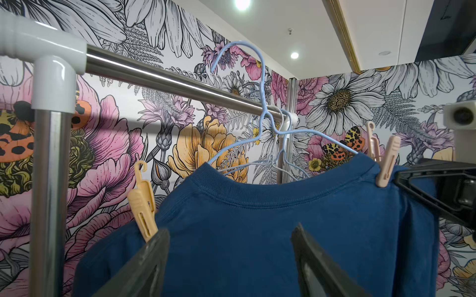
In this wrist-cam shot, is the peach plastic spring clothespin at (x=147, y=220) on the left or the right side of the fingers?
left
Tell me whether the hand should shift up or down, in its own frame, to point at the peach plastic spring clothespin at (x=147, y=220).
down
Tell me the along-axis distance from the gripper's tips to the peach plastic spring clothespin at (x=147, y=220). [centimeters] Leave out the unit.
5.8
